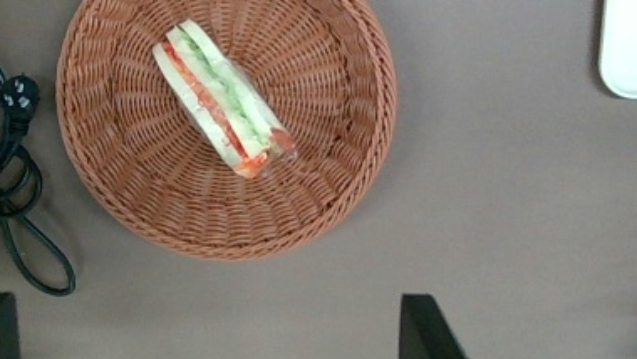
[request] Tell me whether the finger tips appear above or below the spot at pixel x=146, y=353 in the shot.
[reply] above
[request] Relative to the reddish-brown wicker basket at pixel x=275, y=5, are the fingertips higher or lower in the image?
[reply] lower
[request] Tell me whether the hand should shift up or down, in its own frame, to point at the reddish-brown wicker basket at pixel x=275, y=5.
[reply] up
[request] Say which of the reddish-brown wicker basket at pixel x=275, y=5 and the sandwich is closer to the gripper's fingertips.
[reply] the sandwich
